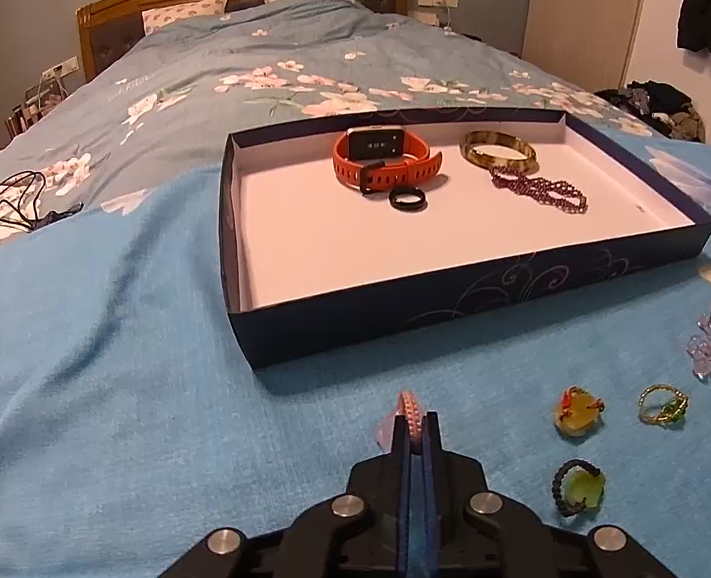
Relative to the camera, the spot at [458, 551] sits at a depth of 64 mm.
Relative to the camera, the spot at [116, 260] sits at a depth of 206 mm.
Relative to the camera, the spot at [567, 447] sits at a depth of 125 mm.
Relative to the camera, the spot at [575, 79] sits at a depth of 1824 mm.
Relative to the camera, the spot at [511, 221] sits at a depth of 228 mm.
